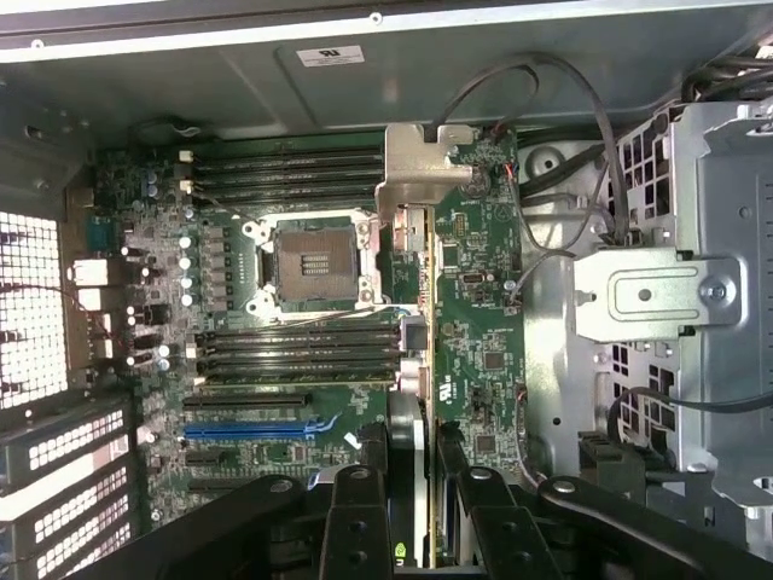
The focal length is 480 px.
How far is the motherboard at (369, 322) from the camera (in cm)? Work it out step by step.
Physical size ≈ 30.4 cm
Endpoints: (93, 339), (521, 313)
Apparent size = √((521 − 93)² + (339 − 313)²) = 429 px
Depth = focal length × physical size / apparent size = 480 × 30.4 / 429 = 34.0 cm
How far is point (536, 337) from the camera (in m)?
0.343
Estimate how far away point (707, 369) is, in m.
0.251
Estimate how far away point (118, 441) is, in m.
0.334
